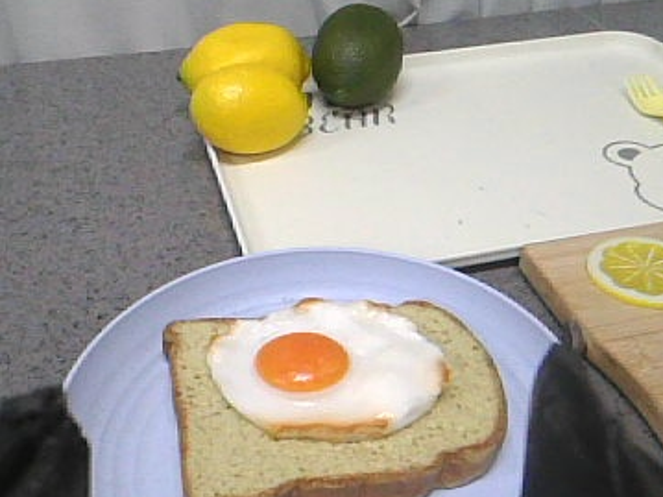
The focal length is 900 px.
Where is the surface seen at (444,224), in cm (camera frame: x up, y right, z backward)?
(1.4, 6.7, -53.8)

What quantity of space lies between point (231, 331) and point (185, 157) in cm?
22.9

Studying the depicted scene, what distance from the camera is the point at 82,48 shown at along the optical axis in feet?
2.461

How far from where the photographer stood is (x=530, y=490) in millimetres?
110

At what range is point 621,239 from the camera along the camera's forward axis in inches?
19.46

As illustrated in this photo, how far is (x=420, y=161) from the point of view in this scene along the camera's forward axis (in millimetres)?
600

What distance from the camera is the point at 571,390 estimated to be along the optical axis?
104 mm

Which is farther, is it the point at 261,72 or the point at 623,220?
the point at 261,72

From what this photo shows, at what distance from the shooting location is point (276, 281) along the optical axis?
46.0 cm

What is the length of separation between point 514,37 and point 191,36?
0.910 ft

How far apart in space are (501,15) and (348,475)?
0.581 meters

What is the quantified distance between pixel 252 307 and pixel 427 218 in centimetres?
14.2

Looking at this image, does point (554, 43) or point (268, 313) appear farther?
point (554, 43)

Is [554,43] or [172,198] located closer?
[172,198]

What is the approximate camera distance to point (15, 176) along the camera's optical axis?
596 millimetres

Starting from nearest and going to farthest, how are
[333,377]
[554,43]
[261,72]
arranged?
[333,377]
[261,72]
[554,43]

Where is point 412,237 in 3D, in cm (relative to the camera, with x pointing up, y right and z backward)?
(0.6, 4.7, -52.7)

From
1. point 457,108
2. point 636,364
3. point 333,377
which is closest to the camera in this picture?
point 333,377

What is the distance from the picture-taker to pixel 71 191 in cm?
57.9

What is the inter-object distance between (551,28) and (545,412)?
0.746 m

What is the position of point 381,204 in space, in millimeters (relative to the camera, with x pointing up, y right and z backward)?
(27, 31, -558)

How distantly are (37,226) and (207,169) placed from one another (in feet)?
0.379

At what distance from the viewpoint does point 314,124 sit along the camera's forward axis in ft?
2.115
